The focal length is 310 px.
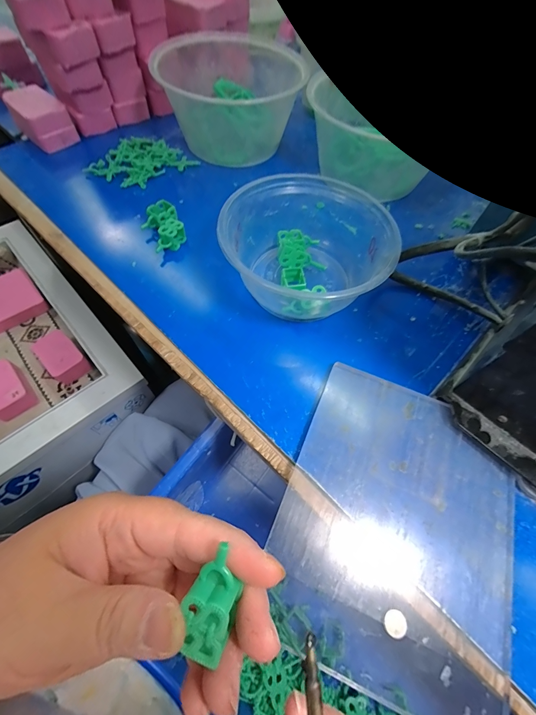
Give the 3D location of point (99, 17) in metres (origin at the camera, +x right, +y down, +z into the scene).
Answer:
(-0.174, -0.351, 0.317)

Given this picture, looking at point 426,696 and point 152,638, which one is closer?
point 152,638

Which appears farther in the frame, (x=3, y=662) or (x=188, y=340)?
(x=188, y=340)

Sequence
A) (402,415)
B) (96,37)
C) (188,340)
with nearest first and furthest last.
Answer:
(402,415) < (188,340) < (96,37)

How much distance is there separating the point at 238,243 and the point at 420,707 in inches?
11.82

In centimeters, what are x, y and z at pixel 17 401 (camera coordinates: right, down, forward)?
(-32.2, 5.6, 39.4)

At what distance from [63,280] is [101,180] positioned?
0.19 meters

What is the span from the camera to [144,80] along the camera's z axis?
1.247 feet

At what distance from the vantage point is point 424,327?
0.27 metres

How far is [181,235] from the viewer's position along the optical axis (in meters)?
0.30

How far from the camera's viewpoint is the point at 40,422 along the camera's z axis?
1.203 ft

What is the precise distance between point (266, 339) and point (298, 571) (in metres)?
0.16

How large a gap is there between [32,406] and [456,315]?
0.52 m

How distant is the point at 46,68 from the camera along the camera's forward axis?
335 millimetres

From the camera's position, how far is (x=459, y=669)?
0.15 meters

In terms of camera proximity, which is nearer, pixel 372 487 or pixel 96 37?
pixel 372 487

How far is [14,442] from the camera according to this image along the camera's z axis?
1.162 ft

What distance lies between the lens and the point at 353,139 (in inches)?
12.91

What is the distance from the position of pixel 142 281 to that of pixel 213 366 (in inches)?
4.23

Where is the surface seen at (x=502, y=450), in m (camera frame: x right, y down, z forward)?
(0.153, 0.061, 0.200)

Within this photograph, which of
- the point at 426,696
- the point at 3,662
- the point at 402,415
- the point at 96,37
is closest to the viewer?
the point at 3,662

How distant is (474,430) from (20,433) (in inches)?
17.97

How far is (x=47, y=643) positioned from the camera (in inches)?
3.91
